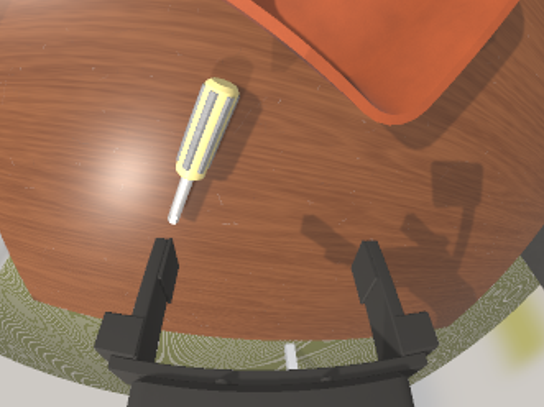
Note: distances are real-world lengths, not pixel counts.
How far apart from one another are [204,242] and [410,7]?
0.899 feet

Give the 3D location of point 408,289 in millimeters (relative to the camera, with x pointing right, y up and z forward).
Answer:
(210, -132, 390)

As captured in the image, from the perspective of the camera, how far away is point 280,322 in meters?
0.397

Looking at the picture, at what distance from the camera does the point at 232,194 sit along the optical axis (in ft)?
0.799

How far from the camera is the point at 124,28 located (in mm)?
147

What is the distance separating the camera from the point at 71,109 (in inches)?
6.85

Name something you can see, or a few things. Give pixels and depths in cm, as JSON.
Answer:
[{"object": "screwdriver", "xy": [202, 137], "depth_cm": 18.1}]

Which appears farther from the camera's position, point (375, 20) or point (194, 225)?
point (194, 225)

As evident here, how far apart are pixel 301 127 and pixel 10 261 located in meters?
2.021

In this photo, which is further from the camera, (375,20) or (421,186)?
(421,186)

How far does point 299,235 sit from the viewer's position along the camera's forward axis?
0.284 meters

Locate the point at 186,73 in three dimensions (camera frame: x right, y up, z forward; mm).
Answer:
(-57, 90, 175)

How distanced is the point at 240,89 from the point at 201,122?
0.128ft

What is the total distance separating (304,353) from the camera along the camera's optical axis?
2.259m

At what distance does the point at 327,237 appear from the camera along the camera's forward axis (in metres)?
0.291

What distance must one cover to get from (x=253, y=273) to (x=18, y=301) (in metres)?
2.420

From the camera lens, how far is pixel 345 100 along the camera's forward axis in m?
0.202
